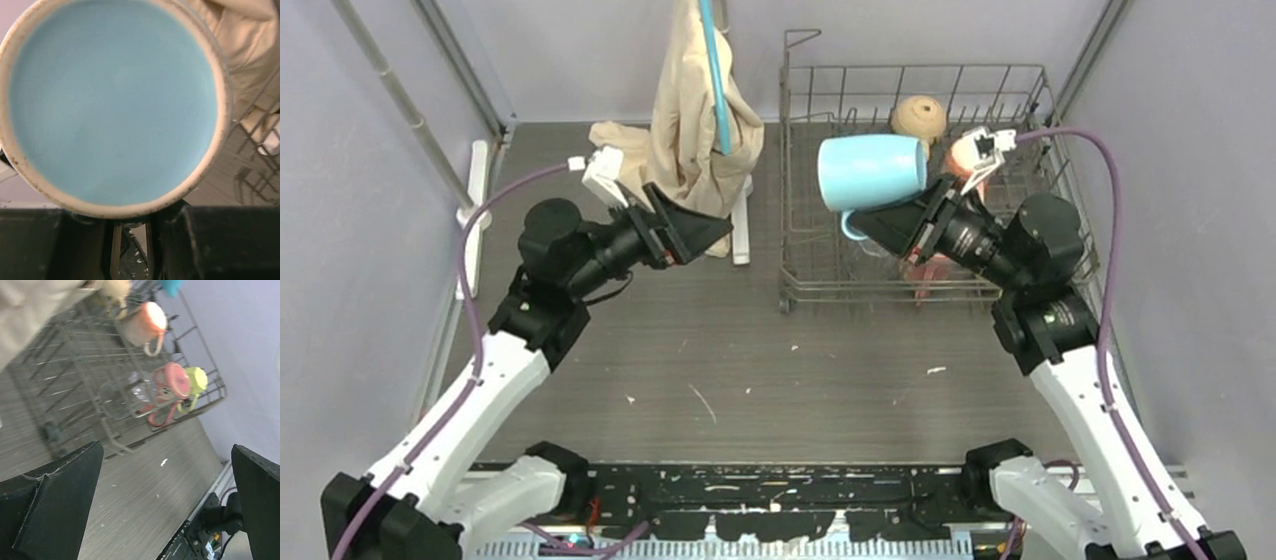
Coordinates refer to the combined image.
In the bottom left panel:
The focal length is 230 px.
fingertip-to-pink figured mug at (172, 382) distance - 13.2 inches
